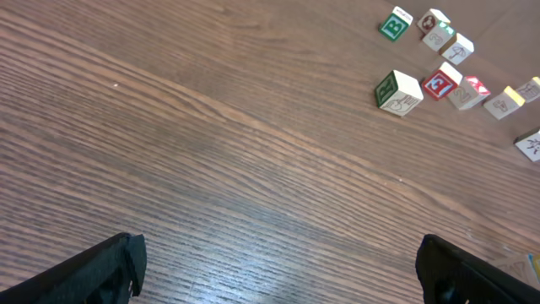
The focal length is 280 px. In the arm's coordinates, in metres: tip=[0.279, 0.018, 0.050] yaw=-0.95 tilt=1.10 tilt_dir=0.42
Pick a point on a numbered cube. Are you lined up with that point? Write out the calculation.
Numbered cube: at (398, 92)
Spot straight below the gripper: (225, 279)
Offset right in the image ≈ 0.143 m
Offset up in the image ≈ 0.169 m
Image right, in the arm's axes = (cos(yaw), sin(yaw)) = (cos(-0.95), sin(-0.95)) = (0.582, -0.813)
Image up, in the arm's axes = (-sin(yaw), cos(yaw)) = (0.813, 0.582)
Move = offset right · image right + offset up · image up = 0.143 · (0.582, -0.813) + 0.169 · (0.813, 0.582) = (0.221, -0.018) m
Target = tip + move = (0.279, 0.018) + (0.221, -0.018) = (0.500, 0.000) m
Length of the move = √(0.221² + (-0.018)²) = 0.222 m
Lined up (within 0.02 m)? 0.222 ≥ 0.02, so no
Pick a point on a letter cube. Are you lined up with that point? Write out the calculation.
Letter cube: at (509, 101)
Spot straight below the gripper: (225, 279)
Offset right in the image ≈ 0.357 m
Offset up in the image ≈ 0.239 m
Image right, in the arm's axes = (cos(yaw), sin(yaw)) = (cos(-0.95), sin(-0.95)) = (0.582, -0.813)
Image up, in the arm's axes = (-sin(yaw), cos(yaw)) = (0.813, 0.582)
Move = offset right · image right + offset up · image up = 0.357 · (0.582, -0.813) + 0.239 · (0.813, 0.582) = (0.402, -0.151) m
Target = tip + move = (0.279, 0.018) + (0.402, -0.151) = (0.681, -0.133) m
Length of the move = √(0.402² + (-0.151)²) = 0.429 m
Lined up (within 0.02 m)? 0.429 ≥ 0.02, so no
